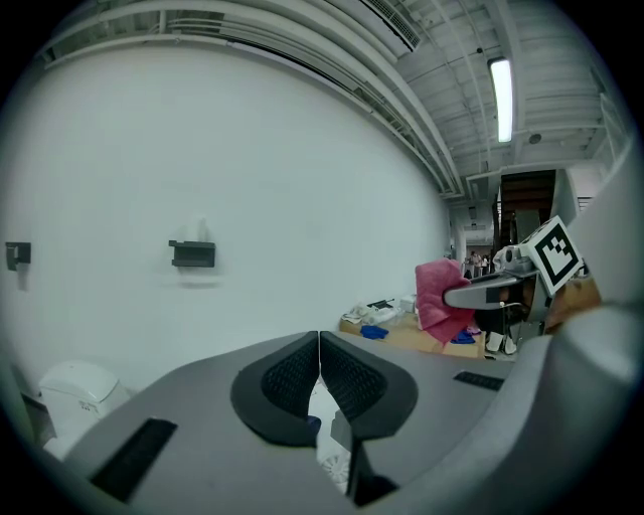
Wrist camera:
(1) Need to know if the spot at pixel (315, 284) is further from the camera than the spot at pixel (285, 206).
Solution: Yes
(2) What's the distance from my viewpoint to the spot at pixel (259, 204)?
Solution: Its depth is about 65.7 cm.
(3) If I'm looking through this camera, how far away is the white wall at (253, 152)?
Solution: Looks like 62.0 cm.
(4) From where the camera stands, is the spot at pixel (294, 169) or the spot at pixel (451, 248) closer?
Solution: It's the spot at pixel (294, 169).
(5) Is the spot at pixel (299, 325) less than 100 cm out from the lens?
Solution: Yes
